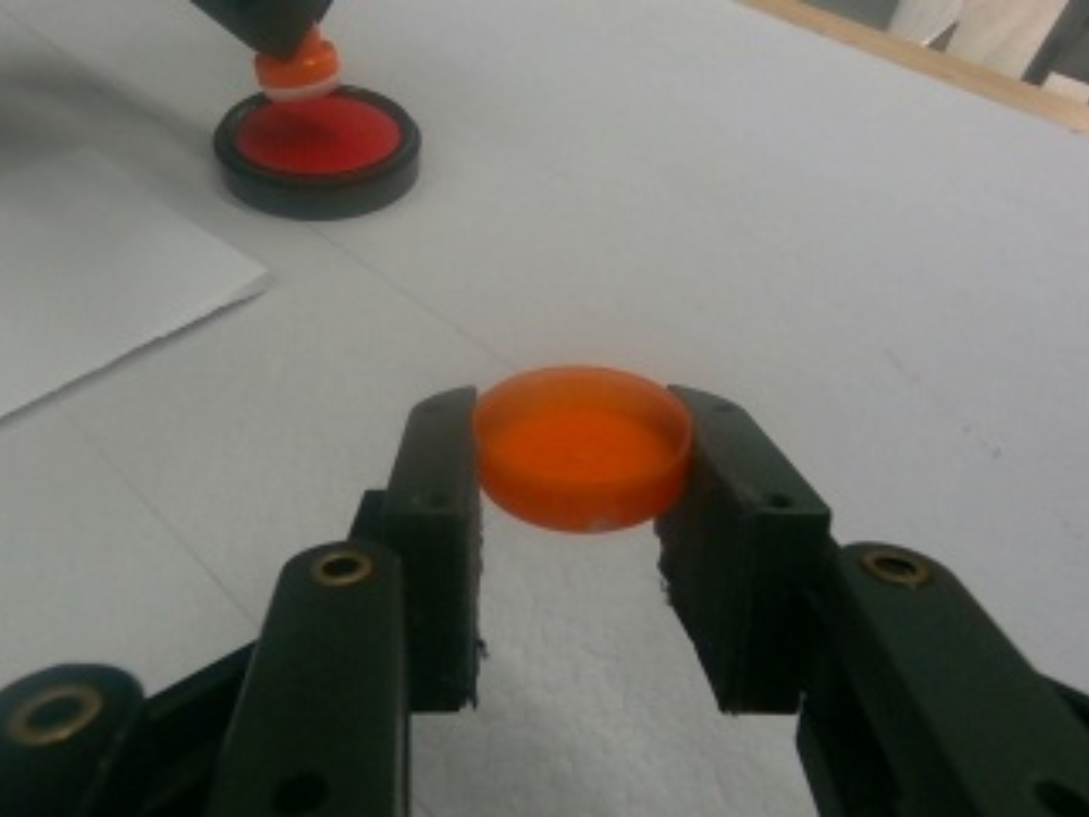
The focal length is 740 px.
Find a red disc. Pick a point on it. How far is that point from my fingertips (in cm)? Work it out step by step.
Where the fingertips would meet: pixel (564, 451), depth ~ 11.2 cm
Red disc: pixel (328, 134), depth ~ 25.0 cm
Ahead = object depth - fingertip depth = 25.0 - 11.2 = 13.8 cm
Right of the fingertips ~ -6.9 cm
Down from the fingertips ~ -9.9 cm
Straight-line distance = sqrt(ahead**2 + right**2 + down**2) = sqrt(13.8**2 + (-6.9)**2 + (-9.9)**2) = 18.3 cm
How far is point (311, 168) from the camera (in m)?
0.24
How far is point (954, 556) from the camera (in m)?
0.17
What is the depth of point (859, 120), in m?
0.32
